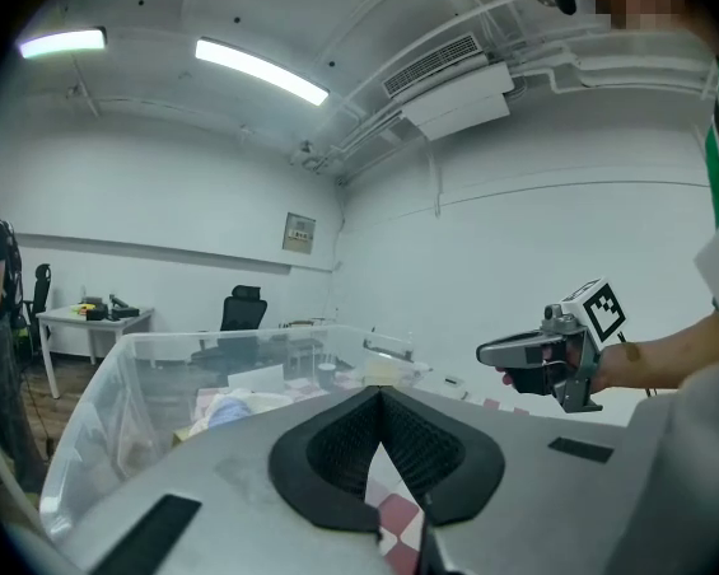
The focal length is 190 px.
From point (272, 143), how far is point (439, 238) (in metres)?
2.622

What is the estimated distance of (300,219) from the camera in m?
2.826

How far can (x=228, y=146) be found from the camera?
202.1cm

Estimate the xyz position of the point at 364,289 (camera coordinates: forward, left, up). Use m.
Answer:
(2.619, -0.069, -0.026)

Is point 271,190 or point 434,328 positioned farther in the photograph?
point 271,190

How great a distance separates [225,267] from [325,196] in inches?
73.18

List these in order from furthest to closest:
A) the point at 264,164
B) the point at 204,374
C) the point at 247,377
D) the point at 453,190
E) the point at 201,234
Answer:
1. the point at 264,164
2. the point at 201,234
3. the point at 453,190
4. the point at 247,377
5. the point at 204,374

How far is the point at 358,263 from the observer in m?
2.778

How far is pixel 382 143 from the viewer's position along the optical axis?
229.5cm

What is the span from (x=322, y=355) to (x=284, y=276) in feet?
7.935

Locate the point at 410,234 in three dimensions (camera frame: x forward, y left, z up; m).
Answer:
(2.096, -0.570, 0.603)

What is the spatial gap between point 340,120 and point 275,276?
225.9cm

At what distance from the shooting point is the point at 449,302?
1666 mm

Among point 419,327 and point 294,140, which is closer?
point 419,327

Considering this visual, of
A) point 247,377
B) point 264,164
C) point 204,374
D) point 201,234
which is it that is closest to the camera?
point 204,374

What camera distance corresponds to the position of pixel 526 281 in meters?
1.164

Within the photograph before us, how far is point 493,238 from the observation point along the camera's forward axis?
1388 mm

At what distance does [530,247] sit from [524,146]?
970mm

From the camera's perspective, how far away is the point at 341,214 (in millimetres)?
3231

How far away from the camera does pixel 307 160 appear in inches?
104.42

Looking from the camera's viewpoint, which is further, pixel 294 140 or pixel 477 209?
pixel 294 140

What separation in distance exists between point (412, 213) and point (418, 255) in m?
0.518

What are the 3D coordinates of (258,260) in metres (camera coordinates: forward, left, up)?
(2.560, 1.408, 0.385)
